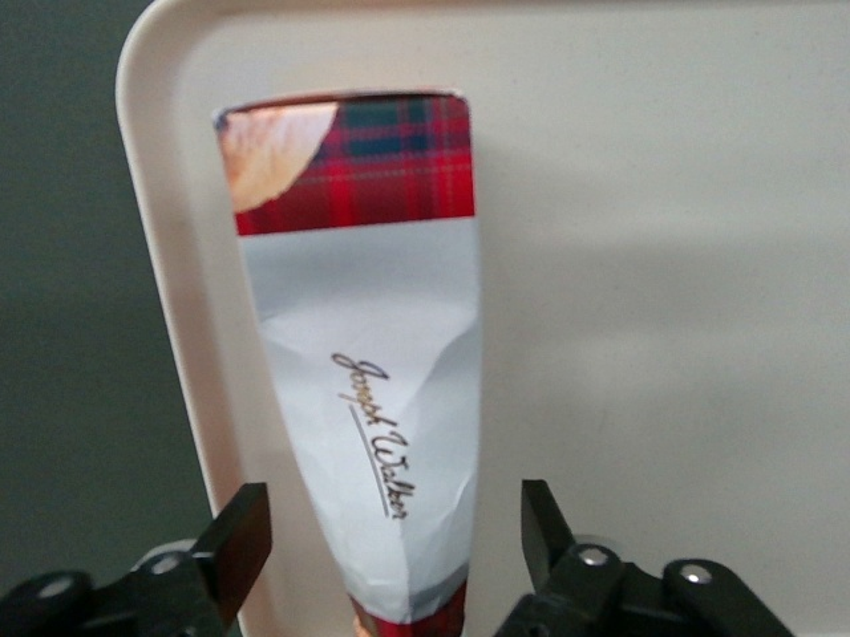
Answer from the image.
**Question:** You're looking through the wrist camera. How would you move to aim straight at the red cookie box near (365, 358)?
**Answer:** 0.0 inches to the left; 2.1 inches up

